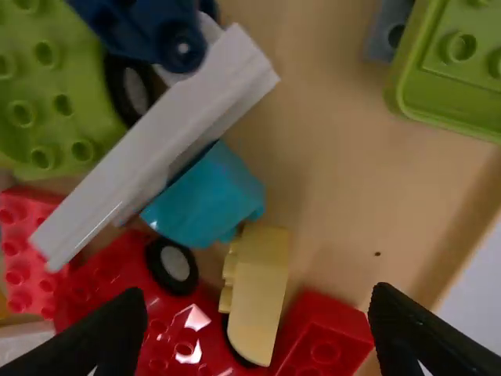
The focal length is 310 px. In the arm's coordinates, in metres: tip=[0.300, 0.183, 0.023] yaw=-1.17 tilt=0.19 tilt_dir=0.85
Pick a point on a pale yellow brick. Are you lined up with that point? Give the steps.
Pale yellow brick: at (262, 291)
Where the gripper would land: (262, 276)
Error right in the image ≈ 0.000 m
Error up in the image ≈ -0.005 m
Image right, in the arm's axes = (cos(yaw), sin(yaw)) = (cos(-1.17), sin(-1.17)) = (0.390, -0.921)
Image up, in the arm's axes = (-sin(yaw), cos(yaw)) = (0.921, 0.390)
Move = error right · image right + error up · image up = 0.000 · (0.390, -0.921) + (-0.005) · (0.921, 0.390) = (-0.005, -0.002) m
Target = tip + move = (0.300, 0.183) + (-0.005, -0.002) = (0.295, 0.181) m
Distance to move = √((-0.005)² + (-0.002)²) = 0.005 m
Lined up (within 0.02 m)? 0.005 < 0.02, so yes
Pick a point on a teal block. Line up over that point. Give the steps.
Teal block: at (205, 197)
Where the gripper would land: (262, 276)
Error right in the image ≈ -0.020 m
Error up in the image ≈ 0.028 m
Image right, in the arm's axes = (cos(yaw), sin(yaw)) = (cos(-1.17), sin(-1.17)) = (0.390, -0.921)
Image up, in the arm's axes = (-sin(yaw), cos(yaw)) = (0.921, 0.390)
Move = error right · image right + error up · image up = -0.020 · (0.390, -0.921) + 0.028 · (0.921, 0.390) = (0.018, 0.029) m
Target = tip + move = (0.300, 0.183) + (0.018, 0.029) = (0.318, 0.212) m
Distance to move = √(0.018² + 0.029²) = 0.034 m
Lined up before moving (within 0.02 m)? 0.034 ≥ 0.02, so no
